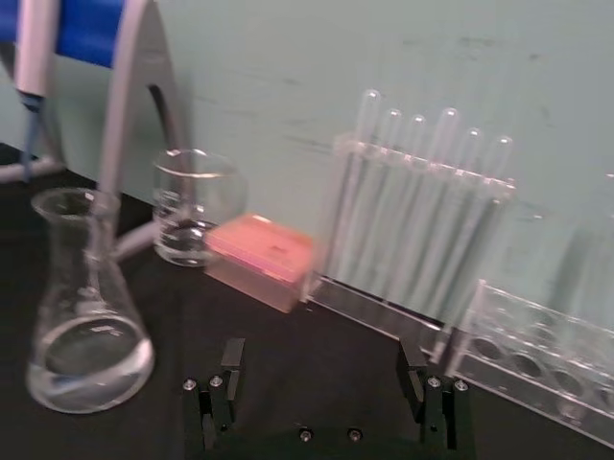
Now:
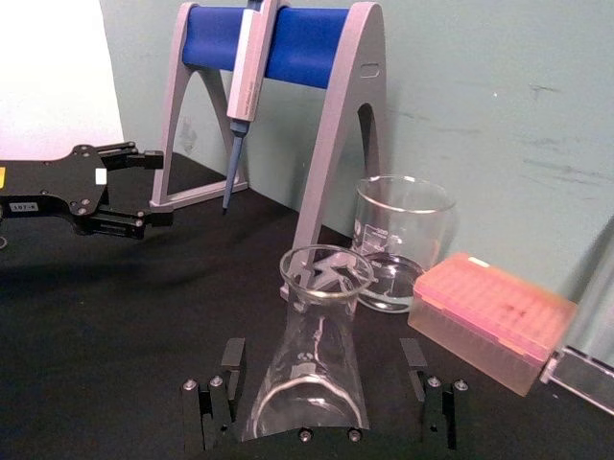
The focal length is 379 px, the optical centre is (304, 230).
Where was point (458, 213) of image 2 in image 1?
[247, 181]
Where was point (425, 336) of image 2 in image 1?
[218, 281]
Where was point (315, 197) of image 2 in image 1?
[110, 166]
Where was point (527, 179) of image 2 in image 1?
[289, 151]
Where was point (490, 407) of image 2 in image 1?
[260, 323]
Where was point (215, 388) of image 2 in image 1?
on the gripper
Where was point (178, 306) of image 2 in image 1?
out of view
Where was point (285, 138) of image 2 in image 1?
[97, 119]
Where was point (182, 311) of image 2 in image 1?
out of view
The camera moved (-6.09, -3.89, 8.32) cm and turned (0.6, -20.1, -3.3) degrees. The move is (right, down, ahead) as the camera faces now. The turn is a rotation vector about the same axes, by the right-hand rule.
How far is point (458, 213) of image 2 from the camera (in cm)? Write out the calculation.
Match in image 1: (247, 181)
Lens distortion: small
Without the rotation = (247, 181) rotated by (-0.6, 20.1, 3.3) degrees = (384, 185)
Parallax in x = 384 - 458 = -74 px
Pixels from centre = 384 - 304 = 80 px
Depth = (focal length * move right - pixels from centre * move ahead) / parallax = (379 * (-6.09) - 80 * 8.32) / (-74) = (-2308.11 - 665.6) / (-74) = -2973.71 / (-74) = 40.2 cm
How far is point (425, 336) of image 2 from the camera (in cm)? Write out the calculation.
Match in image 1: (218, 281)
Lens distortion: small
Without the rotation = (218, 281) rotated by (-0.6, 20.1, 3.3) degrees = (350, 283)
Parallax in x = 350 - 425 = -75 px
Pixels from centre = 350 - 304 = 46 px
Depth = (focal length * move right - pixels from centre * move ahead) / parallax = (379 * (-6.09) - 46 * 8.32) / (-75) = (-2308.11 - 382.72) / (-75) = -2690.83 / (-75) = 35.9 cm
